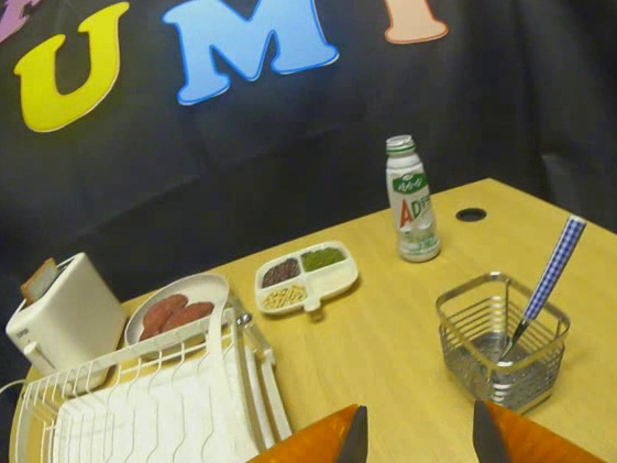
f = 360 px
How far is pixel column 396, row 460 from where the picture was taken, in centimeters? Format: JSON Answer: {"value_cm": 22.7}
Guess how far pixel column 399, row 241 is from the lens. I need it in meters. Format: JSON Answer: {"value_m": 0.489}
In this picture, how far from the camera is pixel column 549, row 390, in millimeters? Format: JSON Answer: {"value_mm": 210}
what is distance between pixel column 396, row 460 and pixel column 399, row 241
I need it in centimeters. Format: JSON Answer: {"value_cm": 33.3}
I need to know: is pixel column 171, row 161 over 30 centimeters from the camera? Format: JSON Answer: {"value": true}
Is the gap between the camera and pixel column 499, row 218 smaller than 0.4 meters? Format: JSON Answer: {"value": false}
